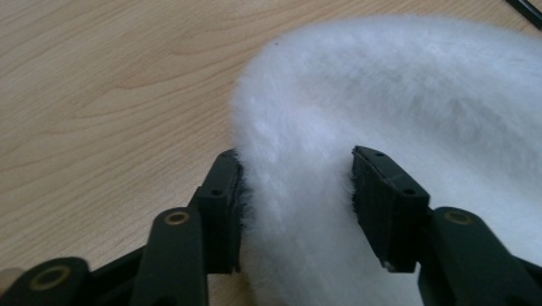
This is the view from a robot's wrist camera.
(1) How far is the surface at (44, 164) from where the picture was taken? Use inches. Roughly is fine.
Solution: 5 inches
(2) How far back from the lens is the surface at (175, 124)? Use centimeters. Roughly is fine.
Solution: 12 centimeters
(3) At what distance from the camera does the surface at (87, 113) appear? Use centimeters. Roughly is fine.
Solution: 12 centimeters
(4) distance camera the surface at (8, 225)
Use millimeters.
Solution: 110 millimeters
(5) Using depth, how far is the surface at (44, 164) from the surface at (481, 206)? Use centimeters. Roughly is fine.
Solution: 17 centimeters
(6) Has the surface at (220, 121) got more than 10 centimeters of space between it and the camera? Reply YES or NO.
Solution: YES
